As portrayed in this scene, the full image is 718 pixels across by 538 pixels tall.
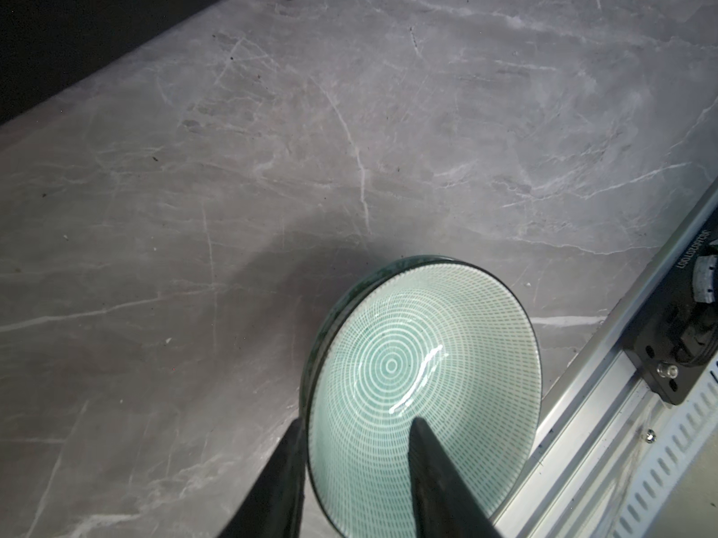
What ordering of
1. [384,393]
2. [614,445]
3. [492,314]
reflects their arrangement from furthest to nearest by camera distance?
[614,445] > [384,393] > [492,314]

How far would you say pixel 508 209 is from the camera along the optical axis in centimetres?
21.4

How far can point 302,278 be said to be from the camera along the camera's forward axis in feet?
0.60

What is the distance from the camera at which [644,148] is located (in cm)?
24.4

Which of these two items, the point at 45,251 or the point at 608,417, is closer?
the point at 45,251

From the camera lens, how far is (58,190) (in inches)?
6.04

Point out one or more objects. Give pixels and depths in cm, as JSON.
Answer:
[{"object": "pale mint green bowl", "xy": [423, 372], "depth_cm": 17.1}]

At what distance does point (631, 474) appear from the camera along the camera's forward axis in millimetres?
238

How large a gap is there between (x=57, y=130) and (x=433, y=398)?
0.24m

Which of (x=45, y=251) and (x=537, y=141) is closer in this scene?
(x=45, y=251)

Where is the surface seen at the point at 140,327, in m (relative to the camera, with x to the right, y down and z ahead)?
(-0.117, 0.029, 0.162)

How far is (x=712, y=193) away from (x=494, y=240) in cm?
22.4

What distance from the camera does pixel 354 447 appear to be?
0.14 metres

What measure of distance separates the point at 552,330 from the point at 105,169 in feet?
0.98

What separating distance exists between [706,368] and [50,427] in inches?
17.59

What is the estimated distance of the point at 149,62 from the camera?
162 mm

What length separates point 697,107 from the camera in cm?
25.7

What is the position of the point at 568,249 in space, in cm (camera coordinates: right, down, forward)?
(15.8, -1.4, 22.7)
